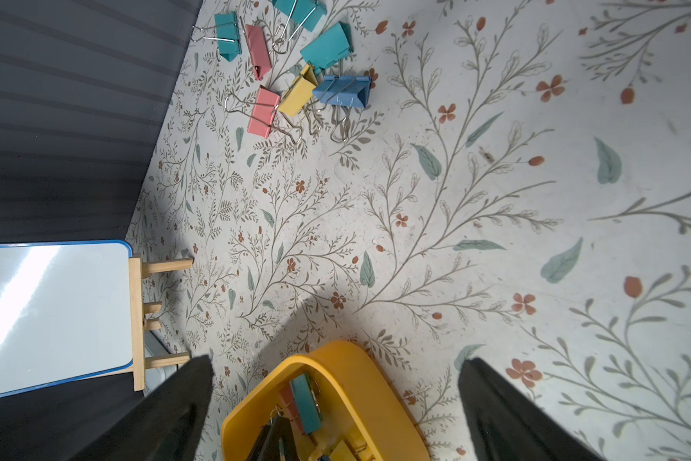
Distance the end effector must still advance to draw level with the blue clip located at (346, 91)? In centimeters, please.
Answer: 19.8 centimeters
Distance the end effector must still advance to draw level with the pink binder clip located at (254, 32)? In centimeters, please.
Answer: 31.2 centimeters
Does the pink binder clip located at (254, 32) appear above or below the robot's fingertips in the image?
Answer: above
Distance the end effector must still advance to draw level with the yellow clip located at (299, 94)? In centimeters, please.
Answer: 23.6 centimeters
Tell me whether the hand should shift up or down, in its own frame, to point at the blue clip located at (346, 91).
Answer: up
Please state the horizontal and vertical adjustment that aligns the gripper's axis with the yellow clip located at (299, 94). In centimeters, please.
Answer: 4.3 centimeters to the left, then 7.5 centimeters up
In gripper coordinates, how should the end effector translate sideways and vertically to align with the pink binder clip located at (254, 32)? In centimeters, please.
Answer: 10.3 centimeters to the left, then 13.5 centimeters up
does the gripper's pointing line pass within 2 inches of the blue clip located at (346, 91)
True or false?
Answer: false
